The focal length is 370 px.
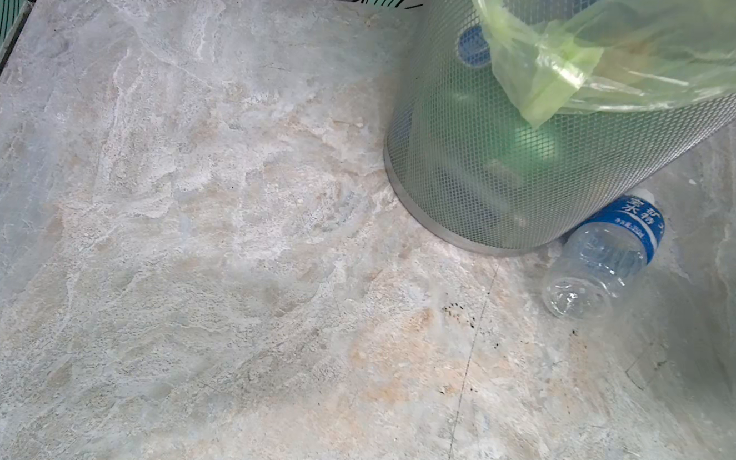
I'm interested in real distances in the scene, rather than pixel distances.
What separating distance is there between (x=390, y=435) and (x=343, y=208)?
20.1 cm

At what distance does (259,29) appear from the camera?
0.490 meters

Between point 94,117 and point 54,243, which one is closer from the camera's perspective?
point 54,243

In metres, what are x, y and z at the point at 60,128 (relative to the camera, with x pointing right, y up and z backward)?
(-0.311, 0.096, -0.351)

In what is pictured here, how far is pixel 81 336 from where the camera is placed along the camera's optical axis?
0.263m

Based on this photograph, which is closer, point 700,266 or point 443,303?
point 443,303

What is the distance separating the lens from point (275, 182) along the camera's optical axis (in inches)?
14.94

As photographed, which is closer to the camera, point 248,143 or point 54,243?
point 54,243

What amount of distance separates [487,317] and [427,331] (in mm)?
61

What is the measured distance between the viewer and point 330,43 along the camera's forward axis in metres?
0.504

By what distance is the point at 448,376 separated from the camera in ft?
1.058

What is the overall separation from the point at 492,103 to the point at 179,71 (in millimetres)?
347

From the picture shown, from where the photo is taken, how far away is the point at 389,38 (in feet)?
1.751

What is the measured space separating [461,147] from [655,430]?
0.930 feet

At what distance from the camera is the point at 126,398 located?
0.250m

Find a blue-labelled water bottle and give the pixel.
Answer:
[607, 253]

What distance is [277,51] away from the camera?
47.6cm

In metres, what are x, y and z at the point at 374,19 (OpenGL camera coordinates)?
(0.002, 0.261, -0.547)
